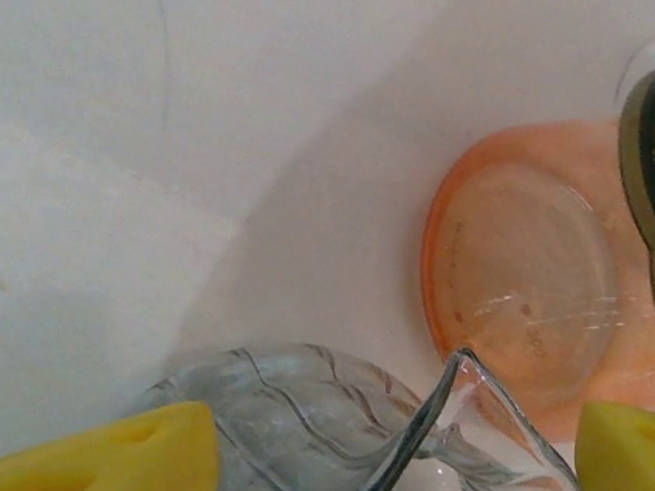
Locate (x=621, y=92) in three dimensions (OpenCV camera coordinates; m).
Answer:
(0.126, -0.065, 0.246)

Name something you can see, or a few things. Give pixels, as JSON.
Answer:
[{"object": "orange glass cup", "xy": [525, 293]}]

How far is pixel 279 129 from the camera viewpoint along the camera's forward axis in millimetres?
182

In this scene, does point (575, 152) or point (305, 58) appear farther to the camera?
point (575, 152)

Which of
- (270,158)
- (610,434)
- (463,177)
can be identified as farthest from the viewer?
(463,177)

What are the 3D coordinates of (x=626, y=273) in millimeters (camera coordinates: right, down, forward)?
(115, 11, 226)

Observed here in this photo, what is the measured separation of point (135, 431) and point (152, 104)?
0.11m

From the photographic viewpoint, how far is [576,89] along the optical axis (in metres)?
0.23

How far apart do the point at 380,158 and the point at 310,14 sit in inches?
2.00

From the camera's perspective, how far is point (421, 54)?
8.12 inches

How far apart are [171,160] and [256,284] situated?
0.134 ft

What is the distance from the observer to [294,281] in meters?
0.18

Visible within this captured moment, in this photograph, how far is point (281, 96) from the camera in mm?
184

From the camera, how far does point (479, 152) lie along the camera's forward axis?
210 millimetres

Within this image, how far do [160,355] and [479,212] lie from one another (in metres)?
0.11

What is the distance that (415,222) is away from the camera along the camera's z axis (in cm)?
19.6

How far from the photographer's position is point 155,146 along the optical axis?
0.548ft

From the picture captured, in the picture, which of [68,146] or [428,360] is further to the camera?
[428,360]
